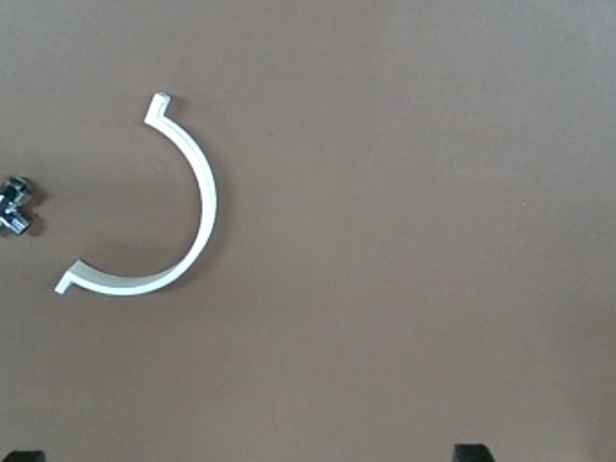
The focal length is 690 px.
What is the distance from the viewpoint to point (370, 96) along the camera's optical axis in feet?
1.832

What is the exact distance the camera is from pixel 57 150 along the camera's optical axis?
1.913ft

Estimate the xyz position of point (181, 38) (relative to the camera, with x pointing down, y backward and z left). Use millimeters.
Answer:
(-158, -555, 103)

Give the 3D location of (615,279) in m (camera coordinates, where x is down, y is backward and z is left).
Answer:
(0.041, -0.583, -0.258)

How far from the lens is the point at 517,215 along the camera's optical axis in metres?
0.575

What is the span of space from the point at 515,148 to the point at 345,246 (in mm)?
162

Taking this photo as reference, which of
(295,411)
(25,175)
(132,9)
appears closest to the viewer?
(132,9)

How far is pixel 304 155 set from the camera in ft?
1.879

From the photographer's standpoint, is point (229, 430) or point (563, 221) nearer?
point (563, 221)

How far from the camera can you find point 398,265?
0.590 m

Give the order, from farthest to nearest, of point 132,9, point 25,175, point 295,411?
1. point 295,411
2. point 25,175
3. point 132,9

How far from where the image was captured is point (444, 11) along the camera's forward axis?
539 millimetres

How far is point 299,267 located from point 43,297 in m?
0.232

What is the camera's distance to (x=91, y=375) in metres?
0.631

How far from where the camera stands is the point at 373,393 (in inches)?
24.39

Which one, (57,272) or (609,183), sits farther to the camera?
(57,272)

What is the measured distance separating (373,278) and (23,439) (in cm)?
36.5

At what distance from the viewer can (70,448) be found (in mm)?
650

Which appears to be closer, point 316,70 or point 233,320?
point 316,70

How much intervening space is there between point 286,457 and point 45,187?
1.067 feet

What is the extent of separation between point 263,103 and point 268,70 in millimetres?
28

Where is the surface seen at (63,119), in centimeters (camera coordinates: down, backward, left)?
(-9.4, -57.7, 20.8)

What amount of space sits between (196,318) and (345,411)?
15.7 centimetres
